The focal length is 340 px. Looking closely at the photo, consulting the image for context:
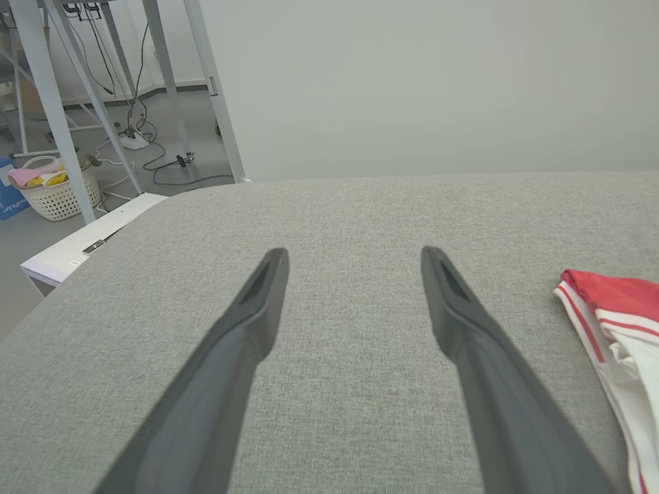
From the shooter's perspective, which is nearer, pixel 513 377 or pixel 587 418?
pixel 513 377

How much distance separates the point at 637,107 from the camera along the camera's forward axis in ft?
1.679

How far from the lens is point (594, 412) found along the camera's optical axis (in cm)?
17.4

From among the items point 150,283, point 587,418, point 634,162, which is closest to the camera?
point 587,418

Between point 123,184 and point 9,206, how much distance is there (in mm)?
439

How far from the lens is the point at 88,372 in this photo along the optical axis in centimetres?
24.0

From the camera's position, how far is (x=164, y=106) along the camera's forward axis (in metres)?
2.653

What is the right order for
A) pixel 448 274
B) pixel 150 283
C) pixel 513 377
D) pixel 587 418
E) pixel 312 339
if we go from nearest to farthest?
pixel 513 377
pixel 448 274
pixel 587 418
pixel 312 339
pixel 150 283

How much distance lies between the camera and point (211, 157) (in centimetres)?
161.1

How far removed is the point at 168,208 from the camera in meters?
0.440

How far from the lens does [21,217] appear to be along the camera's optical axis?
53.12 inches

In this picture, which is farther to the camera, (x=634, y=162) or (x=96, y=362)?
(x=634, y=162)

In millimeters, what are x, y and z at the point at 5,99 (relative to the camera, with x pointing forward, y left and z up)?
(1975, 1976, 896)

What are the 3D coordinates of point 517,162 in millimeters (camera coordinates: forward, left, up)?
(608, -353, 158)

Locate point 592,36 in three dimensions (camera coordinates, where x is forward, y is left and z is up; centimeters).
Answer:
(46.8, -39.9, 32.0)

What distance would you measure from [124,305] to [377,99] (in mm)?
508

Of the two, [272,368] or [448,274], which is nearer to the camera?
[448,274]

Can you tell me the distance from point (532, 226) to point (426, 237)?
9.9cm

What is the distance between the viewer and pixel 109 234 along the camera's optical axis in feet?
2.525

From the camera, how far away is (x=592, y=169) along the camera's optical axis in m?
0.587

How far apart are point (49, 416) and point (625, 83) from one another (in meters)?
0.805

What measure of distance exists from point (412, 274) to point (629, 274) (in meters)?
0.162

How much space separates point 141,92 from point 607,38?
9.923ft
